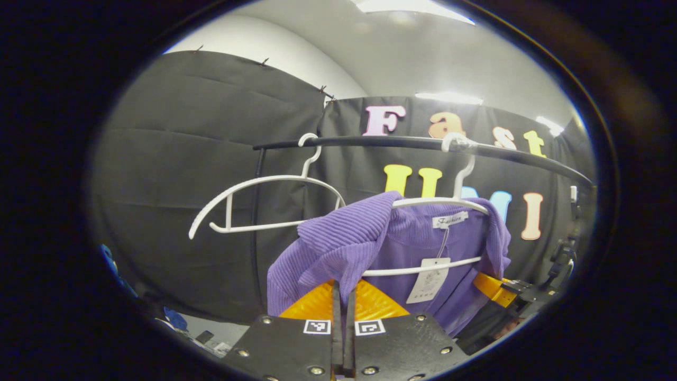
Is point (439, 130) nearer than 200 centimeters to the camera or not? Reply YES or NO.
YES
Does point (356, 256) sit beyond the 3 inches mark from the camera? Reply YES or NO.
YES
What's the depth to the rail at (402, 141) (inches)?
9.2
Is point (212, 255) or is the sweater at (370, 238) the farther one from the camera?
point (212, 255)
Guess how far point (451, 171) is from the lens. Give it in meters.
0.791
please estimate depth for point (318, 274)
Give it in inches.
5.5
